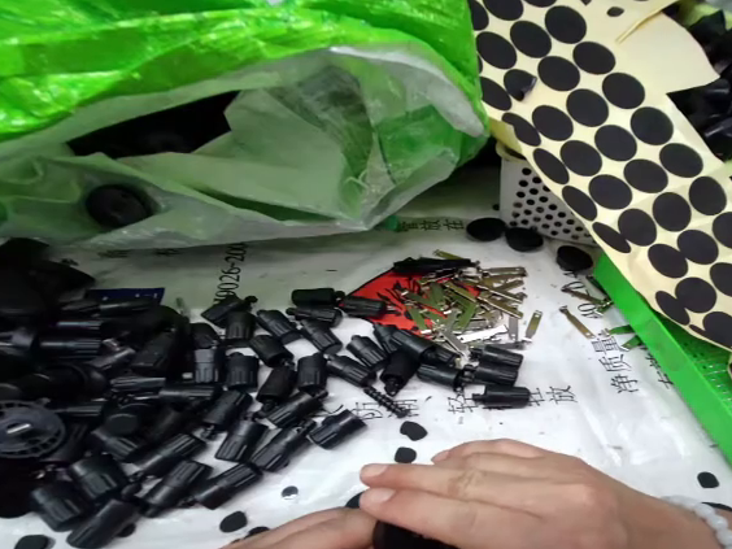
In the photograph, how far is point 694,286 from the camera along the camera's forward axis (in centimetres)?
26.2

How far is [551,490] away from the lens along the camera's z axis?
115mm

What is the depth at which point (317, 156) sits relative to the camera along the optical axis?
14.10 inches

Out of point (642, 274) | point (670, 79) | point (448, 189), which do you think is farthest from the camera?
point (448, 189)

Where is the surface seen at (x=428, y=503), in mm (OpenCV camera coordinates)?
(19, 106, 124)

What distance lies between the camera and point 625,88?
1.046 ft

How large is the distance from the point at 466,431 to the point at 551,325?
0.138 m

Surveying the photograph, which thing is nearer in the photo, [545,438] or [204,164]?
[545,438]

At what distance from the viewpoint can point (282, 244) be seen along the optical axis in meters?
0.416

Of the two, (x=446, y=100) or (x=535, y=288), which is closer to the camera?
(x=446, y=100)

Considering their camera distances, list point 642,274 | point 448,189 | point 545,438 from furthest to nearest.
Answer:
point 448,189 → point 642,274 → point 545,438

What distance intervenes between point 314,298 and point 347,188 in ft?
0.351

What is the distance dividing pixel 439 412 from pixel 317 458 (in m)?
0.081

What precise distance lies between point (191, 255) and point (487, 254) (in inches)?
9.91

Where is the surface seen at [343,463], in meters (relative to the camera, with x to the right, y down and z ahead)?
(-0.016, 0.148, 0.229)

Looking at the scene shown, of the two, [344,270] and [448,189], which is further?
[448,189]

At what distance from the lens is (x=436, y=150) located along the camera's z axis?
0.280 m

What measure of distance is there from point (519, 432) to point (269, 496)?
0.504 ft

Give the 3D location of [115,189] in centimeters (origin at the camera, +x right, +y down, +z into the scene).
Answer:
(-15.9, -6.8, 36.1)

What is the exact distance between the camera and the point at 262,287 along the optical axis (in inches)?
14.60

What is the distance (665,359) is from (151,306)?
38.4cm

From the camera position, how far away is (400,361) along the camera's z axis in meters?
0.272

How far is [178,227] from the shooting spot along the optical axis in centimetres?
35.1
